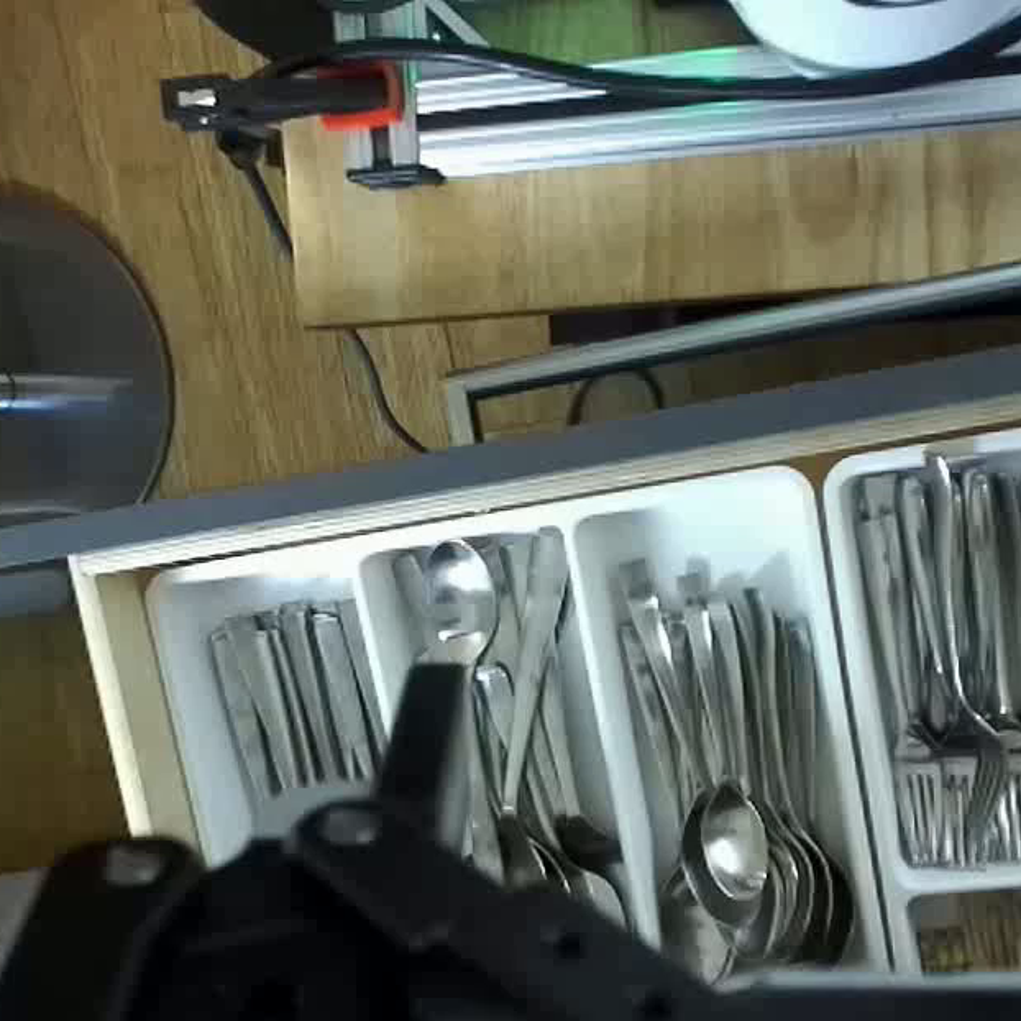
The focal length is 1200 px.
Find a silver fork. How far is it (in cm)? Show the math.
Position in the image: (936, 563)
Opposite edges: (922, 481), (984, 816)
Size in the image = sqrt((984 - 922)**2 + (816 - 481)**2) = 341 px
Physical size ~ 17.3 cm
Distance from the camera = focal length * physical size / size in the image = 1200 * 17.3 / 341 = 60.9 cm
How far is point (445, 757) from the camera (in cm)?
13.5
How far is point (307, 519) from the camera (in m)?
0.592
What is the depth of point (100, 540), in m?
0.619
